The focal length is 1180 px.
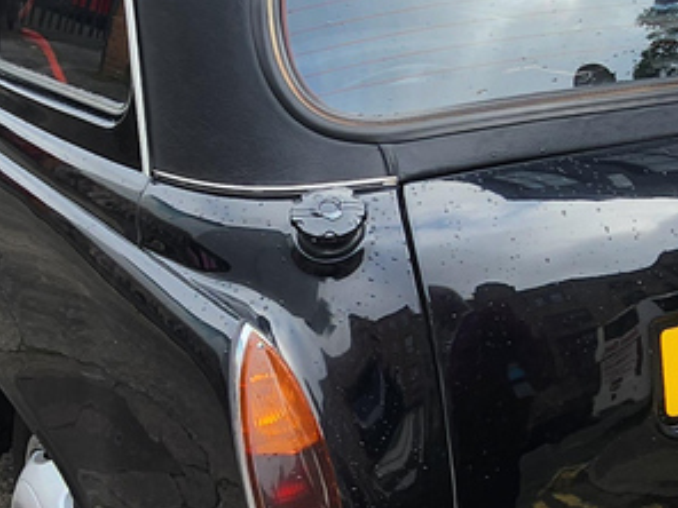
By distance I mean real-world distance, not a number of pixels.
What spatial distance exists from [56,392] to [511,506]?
3.13 ft

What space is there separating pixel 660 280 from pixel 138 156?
912 millimetres

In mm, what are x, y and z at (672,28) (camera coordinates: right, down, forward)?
(635, -433, 2341)

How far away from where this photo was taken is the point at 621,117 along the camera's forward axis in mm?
2136

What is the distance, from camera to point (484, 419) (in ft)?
5.87

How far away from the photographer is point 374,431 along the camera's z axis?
173 cm

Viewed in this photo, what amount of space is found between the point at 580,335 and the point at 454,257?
0.75ft

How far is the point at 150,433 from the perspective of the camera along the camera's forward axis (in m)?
1.93

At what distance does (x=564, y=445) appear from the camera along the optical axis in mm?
1840

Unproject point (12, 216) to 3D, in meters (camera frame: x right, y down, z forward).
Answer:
(-0.69, -0.08, 2.46)

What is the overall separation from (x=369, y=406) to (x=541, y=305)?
1.04 feet

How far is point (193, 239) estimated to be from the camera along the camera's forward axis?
76.1 inches

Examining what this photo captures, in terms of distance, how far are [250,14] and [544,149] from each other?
0.55 meters

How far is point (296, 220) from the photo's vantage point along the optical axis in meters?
1.78

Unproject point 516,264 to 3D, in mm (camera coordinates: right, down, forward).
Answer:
(270, 16, 1848)

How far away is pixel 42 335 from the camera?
234 cm

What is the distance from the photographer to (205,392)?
178 centimetres

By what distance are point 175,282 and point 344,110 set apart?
41 centimetres
